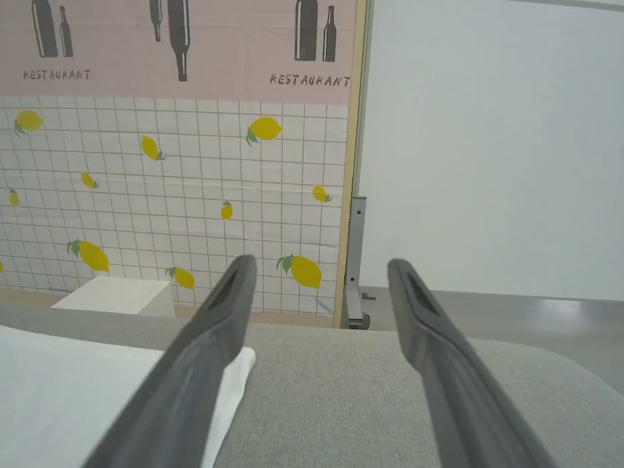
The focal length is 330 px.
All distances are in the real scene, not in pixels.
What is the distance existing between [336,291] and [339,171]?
0.324 m

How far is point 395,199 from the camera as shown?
3.325ft

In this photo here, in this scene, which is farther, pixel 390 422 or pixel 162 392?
pixel 390 422

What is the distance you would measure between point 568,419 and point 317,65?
724 mm

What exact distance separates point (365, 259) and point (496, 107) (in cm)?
57.3

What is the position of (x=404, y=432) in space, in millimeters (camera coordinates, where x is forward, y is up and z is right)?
(255, -154, 71)

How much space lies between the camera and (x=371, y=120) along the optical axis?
0.944m

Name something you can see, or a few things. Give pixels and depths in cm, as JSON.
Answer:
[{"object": "lemon-print wall", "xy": [114, 197], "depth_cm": 86.3}]

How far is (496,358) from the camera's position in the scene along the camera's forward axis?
1.167ft

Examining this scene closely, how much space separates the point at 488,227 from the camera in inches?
40.22

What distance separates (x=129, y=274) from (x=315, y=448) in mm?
879

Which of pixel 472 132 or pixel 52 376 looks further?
pixel 472 132

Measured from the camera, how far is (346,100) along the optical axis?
0.744 m

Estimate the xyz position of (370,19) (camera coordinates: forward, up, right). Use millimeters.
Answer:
(852, 555, 151)

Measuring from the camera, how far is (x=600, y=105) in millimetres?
886

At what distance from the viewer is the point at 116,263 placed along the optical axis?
3.056 feet

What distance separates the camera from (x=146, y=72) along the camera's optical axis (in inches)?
29.71

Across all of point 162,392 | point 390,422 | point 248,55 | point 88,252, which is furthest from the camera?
point 88,252
